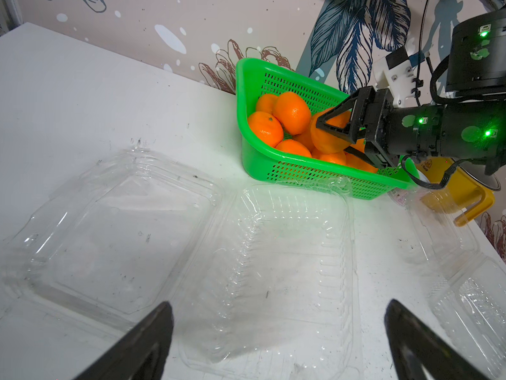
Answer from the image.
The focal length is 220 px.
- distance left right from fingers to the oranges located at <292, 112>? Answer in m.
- Right by 0.027m.
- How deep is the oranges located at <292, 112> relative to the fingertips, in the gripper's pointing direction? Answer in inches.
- 13.1in.
